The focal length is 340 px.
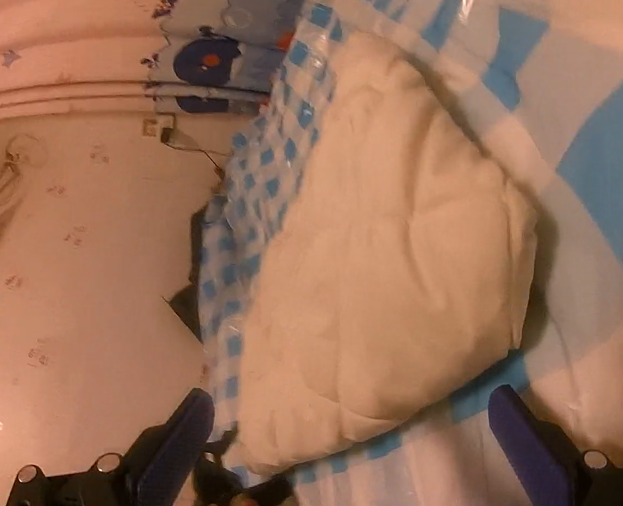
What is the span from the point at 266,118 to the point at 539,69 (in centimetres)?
101.4

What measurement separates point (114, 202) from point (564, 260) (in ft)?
5.37

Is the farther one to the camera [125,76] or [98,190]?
[98,190]

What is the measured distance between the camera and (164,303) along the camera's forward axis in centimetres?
114.9

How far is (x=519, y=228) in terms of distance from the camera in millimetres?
97

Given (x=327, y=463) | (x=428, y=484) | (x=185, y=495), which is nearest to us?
(x=428, y=484)

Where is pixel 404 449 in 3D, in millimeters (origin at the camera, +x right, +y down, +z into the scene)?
(55, 121, 175)

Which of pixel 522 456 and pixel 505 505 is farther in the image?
pixel 505 505

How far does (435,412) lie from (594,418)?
0.319ft

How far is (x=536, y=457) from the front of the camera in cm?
6.4

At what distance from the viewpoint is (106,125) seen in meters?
1.24

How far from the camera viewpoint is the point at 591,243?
0.267 feet

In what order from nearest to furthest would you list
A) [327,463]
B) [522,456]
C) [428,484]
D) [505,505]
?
[522,456] → [505,505] → [428,484] → [327,463]

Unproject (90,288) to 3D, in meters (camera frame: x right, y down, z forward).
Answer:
(-0.871, 0.104, 1.106)

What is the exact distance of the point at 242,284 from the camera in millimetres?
926

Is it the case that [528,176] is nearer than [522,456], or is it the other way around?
[522,456]

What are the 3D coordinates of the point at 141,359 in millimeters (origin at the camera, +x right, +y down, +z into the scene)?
(-596, 341, 1009)

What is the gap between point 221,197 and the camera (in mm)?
1223

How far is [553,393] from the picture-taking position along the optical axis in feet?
0.30

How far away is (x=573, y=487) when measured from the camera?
0.04 m

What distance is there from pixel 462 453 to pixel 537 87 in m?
0.18

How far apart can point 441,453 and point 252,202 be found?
896mm

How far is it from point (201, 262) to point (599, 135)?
109.0cm
